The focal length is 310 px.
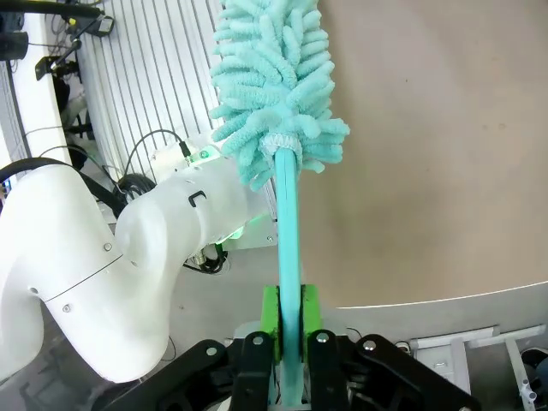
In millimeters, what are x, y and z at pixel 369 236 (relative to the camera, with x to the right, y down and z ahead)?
(124, 31, 381)

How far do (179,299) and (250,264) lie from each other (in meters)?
0.577

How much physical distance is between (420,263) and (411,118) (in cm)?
18.5

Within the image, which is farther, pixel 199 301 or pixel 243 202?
pixel 199 301

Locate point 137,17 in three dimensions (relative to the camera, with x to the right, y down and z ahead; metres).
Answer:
(-0.291, -0.421, 0.527)

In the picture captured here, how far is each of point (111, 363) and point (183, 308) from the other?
5.093 feet

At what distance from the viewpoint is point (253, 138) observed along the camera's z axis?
0.144 metres

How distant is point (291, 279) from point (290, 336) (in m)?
0.025

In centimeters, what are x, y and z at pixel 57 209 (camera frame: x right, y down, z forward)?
(-20.1, -0.3, 24.1)

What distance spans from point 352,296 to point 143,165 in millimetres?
516

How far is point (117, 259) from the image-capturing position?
0.293 metres

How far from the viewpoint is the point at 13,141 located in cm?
65.1

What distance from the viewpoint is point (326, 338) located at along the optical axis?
0.340 feet

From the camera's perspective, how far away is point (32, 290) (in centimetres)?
23.1

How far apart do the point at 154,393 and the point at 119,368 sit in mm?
254

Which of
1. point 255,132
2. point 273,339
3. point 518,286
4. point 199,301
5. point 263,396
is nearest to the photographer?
point 263,396

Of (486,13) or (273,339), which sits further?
(486,13)

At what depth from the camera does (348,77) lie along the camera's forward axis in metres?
0.325

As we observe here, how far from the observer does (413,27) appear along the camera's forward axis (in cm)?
27.7

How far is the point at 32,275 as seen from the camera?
222 mm

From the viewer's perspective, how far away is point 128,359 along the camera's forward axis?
27.5 cm

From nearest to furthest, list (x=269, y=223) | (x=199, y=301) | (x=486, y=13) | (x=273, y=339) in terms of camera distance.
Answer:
(x=273, y=339), (x=486, y=13), (x=269, y=223), (x=199, y=301)
